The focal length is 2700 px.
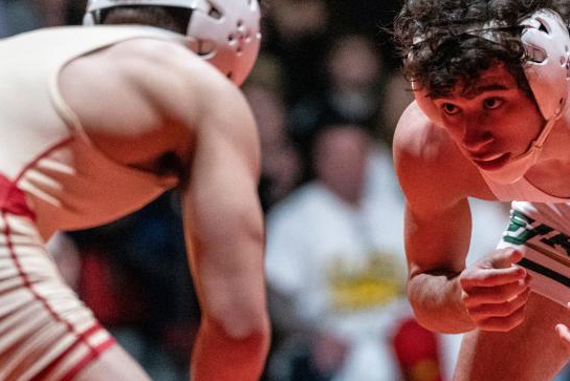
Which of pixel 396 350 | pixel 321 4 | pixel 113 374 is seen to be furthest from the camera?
pixel 321 4

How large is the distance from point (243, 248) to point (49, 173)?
1.14 feet

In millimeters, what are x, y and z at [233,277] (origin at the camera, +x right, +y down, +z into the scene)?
(-87, 146, 4542)

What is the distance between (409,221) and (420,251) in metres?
0.08

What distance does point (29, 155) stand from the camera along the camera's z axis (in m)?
4.48

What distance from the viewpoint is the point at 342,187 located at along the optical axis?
12.5m

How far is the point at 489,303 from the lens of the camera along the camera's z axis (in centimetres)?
530

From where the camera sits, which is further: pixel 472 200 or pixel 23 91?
pixel 472 200

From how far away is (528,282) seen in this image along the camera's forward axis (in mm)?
5604

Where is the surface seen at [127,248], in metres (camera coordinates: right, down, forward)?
(-0.71, 0.26, 12.20)

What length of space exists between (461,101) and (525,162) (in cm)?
27

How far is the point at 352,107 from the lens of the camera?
43.9 ft

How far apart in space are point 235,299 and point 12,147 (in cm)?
45

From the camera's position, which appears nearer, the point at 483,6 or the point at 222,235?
the point at 222,235

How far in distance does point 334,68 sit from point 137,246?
6.07ft

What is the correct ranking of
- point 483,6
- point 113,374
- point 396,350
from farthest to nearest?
point 396,350
point 483,6
point 113,374

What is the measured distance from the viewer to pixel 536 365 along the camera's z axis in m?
6.12

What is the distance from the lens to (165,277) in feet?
40.2

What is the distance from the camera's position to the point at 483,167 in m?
5.42

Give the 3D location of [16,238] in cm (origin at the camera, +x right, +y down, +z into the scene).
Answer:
(-44, 8, 440)

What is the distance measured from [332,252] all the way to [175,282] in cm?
74

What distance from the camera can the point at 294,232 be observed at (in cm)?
1235

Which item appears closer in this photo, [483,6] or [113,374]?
[113,374]
